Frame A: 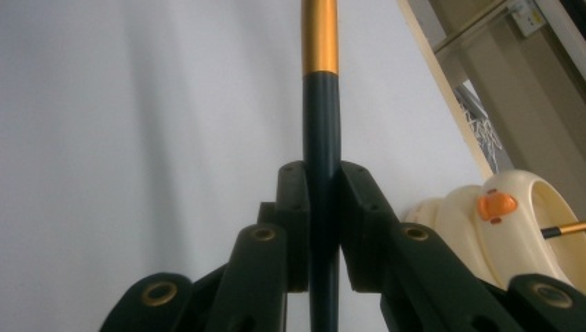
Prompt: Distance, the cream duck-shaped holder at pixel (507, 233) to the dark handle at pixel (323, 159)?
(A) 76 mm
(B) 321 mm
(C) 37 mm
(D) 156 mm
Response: D

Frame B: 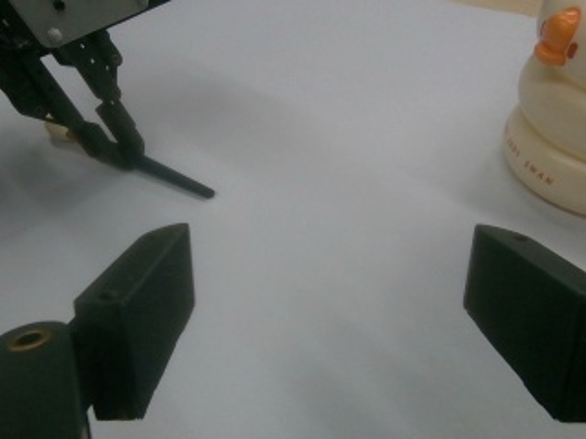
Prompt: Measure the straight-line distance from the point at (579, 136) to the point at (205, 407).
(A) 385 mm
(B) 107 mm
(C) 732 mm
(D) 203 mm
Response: D

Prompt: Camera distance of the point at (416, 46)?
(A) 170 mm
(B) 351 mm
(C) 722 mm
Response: B

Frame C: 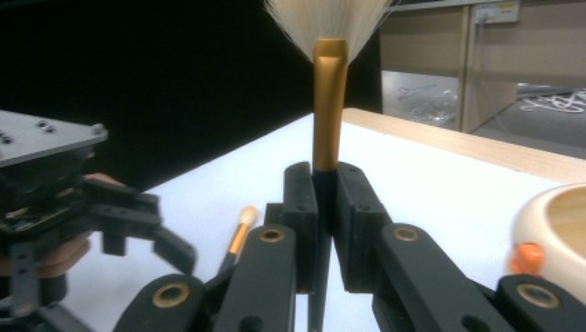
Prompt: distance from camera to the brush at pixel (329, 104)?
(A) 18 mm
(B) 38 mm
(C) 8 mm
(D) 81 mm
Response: D

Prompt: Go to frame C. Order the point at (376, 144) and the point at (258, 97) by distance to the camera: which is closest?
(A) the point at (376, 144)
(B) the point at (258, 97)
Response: A

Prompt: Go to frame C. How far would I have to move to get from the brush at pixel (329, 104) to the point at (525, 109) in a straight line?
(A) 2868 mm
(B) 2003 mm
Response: B

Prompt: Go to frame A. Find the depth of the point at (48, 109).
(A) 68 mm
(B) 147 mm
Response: B

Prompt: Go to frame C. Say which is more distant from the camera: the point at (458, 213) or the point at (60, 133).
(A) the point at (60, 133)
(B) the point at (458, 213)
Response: B

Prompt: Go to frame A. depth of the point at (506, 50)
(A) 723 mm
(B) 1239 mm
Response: B

